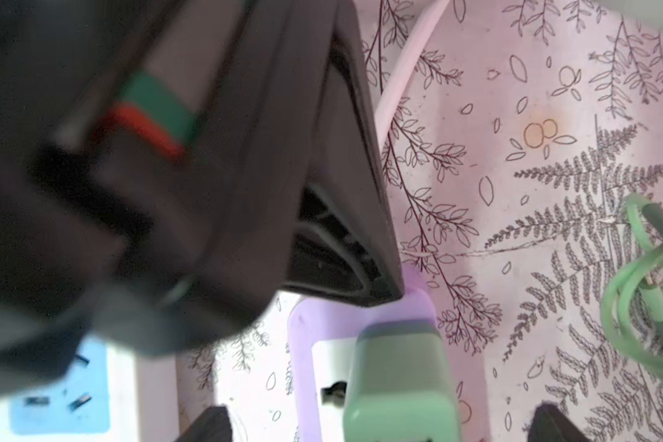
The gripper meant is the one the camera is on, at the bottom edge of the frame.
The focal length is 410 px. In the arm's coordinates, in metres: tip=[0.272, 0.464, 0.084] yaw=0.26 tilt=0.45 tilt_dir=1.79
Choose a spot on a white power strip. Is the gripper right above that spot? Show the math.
White power strip: pixel (80, 432)
Where the gripper would land: (375, 432)
Error right in the picture ~ -0.098 m
Error up in the picture ~ -0.022 m
Picture right, in the arm's axes = (cos(yaw), sin(yaw)) = (cos(0.26), sin(0.26)) = (0.966, 0.257)
Picture up, in the arm's axes = (-sin(yaw), cos(yaw)) = (-0.257, 0.966)
Move = error right * picture right + error up * picture up = -0.098 * (0.966, 0.257) + (-0.022) * (-0.257, 0.966) = (-0.089, -0.046) m
Target = tip + move = (0.272, 0.464) + (-0.089, -0.046) = (0.183, 0.418) m
Length of the move = sqrt((-0.089)**2 + (-0.046)**2) = 0.100 m
Lined up (within 0.02 m)? 0.100 >= 0.02, so no
